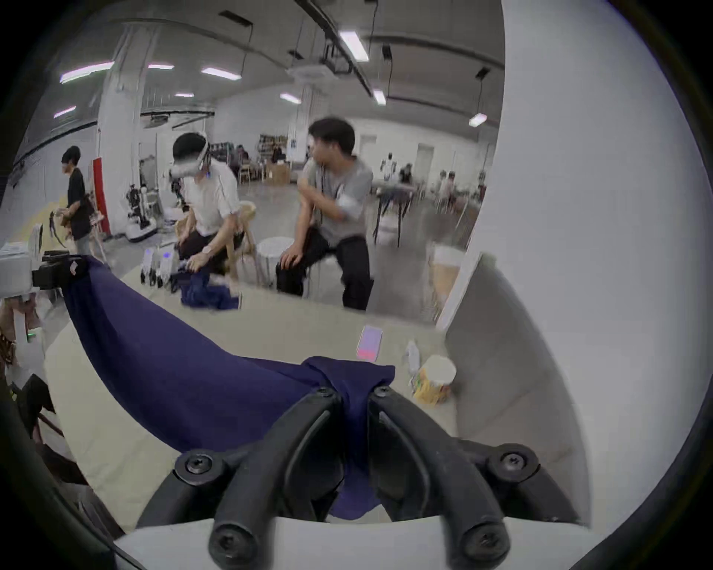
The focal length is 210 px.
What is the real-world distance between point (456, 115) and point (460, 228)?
4.36 metres

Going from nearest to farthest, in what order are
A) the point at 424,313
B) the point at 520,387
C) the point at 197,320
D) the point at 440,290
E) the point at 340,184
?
the point at 520,387 → the point at 197,320 → the point at 340,184 → the point at 424,313 → the point at 440,290

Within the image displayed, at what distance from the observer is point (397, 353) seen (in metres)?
0.75

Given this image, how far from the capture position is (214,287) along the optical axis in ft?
2.74

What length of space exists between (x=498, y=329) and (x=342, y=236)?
0.95 m

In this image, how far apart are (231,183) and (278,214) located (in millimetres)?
3181

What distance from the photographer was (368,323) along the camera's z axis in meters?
0.86

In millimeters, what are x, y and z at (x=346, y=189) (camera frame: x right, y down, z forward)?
(-50, -486, 1001)

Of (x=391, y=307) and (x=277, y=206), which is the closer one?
(x=391, y=307)

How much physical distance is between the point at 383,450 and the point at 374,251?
2798 millimetres

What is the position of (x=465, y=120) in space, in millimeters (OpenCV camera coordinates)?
(3654, -5538, 5039)

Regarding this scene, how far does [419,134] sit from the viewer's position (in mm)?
5701

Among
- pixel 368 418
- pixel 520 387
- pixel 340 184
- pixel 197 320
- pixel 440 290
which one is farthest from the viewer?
pixel 440 290

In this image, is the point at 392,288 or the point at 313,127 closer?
the point at 313,127

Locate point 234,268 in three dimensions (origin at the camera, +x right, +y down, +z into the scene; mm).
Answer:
(-781, -111, 1208)

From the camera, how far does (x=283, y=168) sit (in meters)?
6.08

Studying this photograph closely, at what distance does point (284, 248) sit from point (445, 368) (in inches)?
48.59

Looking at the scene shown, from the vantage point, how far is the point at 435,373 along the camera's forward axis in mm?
563

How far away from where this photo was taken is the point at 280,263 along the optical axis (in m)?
1.08

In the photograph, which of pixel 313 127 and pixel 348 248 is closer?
pixel 313 127

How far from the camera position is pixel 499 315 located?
47.6cm

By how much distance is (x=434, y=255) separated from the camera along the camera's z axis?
2.76m

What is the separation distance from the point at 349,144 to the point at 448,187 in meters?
5.69
